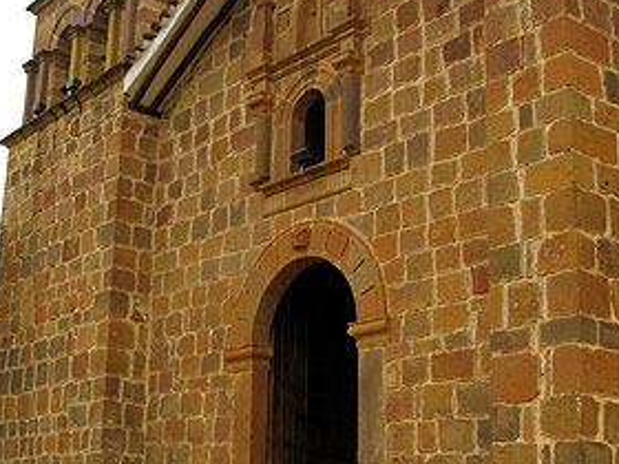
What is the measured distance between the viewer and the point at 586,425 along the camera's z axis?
6.46 metres

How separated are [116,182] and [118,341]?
1.79 m

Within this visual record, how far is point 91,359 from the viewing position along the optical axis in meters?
10.8

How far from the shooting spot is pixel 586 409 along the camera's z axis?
6476mm

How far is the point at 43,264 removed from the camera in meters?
12.2

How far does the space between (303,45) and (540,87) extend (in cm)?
336

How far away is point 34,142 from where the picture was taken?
42.8ft

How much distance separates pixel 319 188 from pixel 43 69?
5852 millimetres

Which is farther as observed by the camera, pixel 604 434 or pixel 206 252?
pixel 206 252

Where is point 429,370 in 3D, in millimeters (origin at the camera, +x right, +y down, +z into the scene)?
(900, 1046, 7830)

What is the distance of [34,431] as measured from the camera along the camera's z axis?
1153 cm

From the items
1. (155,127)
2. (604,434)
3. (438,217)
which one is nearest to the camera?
(604,434)

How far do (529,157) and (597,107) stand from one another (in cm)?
61

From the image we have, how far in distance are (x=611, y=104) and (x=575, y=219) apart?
1060mm

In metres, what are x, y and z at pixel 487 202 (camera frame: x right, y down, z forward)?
(1.23, -0.21, 7.31)

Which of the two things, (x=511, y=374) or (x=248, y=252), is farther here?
(x=248, y=252)

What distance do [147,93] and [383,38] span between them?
3431 millimetres

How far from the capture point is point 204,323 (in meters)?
10.2

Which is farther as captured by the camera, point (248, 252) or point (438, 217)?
point (248, 252)

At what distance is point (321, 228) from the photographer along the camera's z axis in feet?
30.0

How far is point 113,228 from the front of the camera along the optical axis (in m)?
11.0

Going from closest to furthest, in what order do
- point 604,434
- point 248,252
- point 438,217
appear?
point 604,434
point 438,217
point 248,252

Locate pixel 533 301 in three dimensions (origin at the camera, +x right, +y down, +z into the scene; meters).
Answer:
(1.45, 0.46, 6.82)
